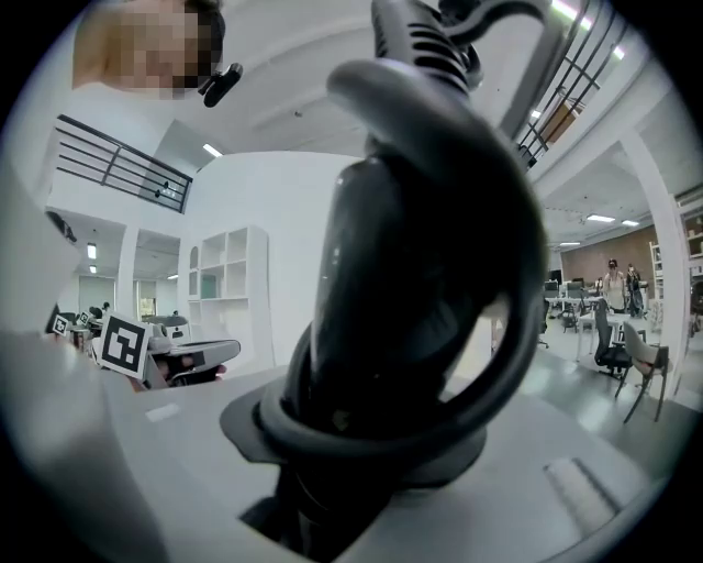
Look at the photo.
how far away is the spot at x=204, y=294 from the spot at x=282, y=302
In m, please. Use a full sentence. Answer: The actual distance between the spot at x=282, y=302 and the spot at x=204, y=294 is close to 0.85 metres.
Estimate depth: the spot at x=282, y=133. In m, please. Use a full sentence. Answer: The distance from the camera to the spot at x=282, y=133 is 2.93 metres.
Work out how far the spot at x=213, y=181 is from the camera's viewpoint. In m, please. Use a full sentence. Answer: Seen from the camera, the spot at x=213, y=181 lies at a depth of 1.89 metres.
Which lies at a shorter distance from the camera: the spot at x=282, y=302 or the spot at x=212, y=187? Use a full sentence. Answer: When the spot at x=282, y=302 and the spot at x=212, y=187 are compared by distance to the camera, the closer is the spot at x=282, y=302.
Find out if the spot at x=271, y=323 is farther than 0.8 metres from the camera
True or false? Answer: True.
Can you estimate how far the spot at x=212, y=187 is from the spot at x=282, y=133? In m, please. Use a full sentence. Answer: A straight line from the spot at x=282, y=133 to the spot at x=212, y=187 would be 2.34 metres long.
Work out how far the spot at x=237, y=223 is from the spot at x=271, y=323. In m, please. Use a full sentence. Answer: The spot at x=237, y=223 and the spot at x=271, y=323 are 1.23 metres apart.
